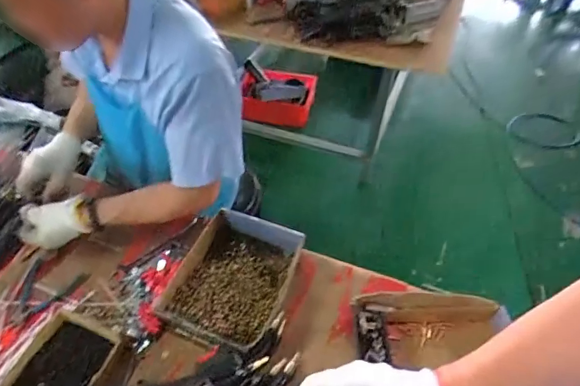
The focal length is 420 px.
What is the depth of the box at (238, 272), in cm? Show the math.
Endpoints: (252, 216), (208, 340)
True size ≈ 23.5 cm
Size in pixels = sqrt((252 - 208)^2 + (340 - 216)^2) = 132 px
Depth = focal length * true size / size in pixels = 420 * 23.5 / 132 = 74.8 cm
